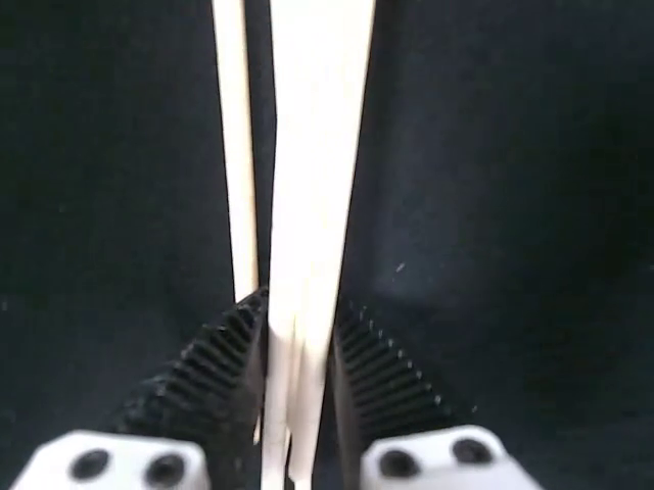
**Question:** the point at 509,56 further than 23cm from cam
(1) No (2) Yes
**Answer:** (1)

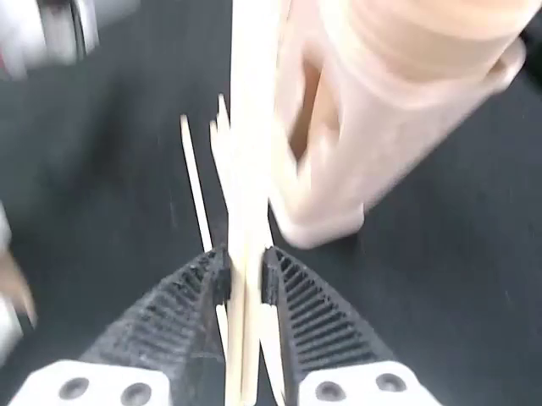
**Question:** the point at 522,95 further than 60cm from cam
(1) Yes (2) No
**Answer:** (2)

